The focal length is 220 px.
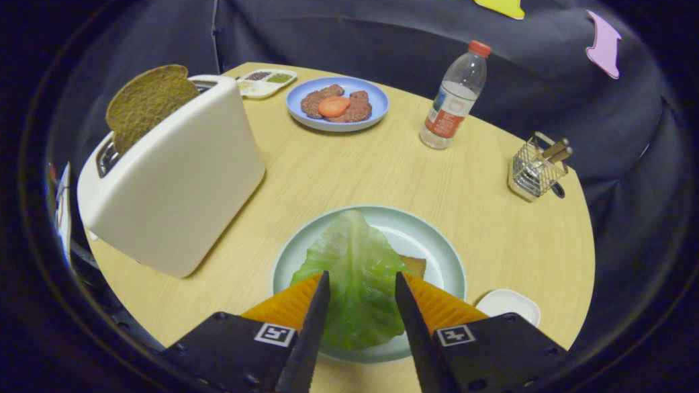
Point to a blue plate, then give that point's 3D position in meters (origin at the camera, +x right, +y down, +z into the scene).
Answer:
(307,119), at (-0.069, -0.140, 0.325)

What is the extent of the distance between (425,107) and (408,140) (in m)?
0.173

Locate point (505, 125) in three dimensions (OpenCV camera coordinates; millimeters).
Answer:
(507, -261, 533)

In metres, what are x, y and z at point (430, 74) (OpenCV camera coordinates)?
(0.235, -0.412, 0.510)

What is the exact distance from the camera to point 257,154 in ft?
0.810

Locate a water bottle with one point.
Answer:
(455, 98)

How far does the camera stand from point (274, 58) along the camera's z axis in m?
0.589

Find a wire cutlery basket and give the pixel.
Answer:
(536, 170)

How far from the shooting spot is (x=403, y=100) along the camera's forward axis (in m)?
0.460

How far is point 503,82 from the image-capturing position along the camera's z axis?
42.1cm

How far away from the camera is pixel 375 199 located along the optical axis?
0.285 m

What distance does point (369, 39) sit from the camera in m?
0.472

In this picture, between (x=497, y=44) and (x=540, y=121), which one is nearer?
(x=497, y=44)

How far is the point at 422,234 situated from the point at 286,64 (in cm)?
75.6

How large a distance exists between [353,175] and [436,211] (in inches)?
5.15

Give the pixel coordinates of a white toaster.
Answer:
[176, 179]

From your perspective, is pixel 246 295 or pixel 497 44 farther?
pixel 497 44

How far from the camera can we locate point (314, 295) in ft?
0.372

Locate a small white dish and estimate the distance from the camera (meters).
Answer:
(509, 304), 0.188 meters

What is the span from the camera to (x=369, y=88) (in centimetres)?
42.3

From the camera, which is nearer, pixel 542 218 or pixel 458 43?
pixel 542 218

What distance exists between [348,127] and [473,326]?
1.105ft

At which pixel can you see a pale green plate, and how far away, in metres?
(432, 242), 0.233 metres
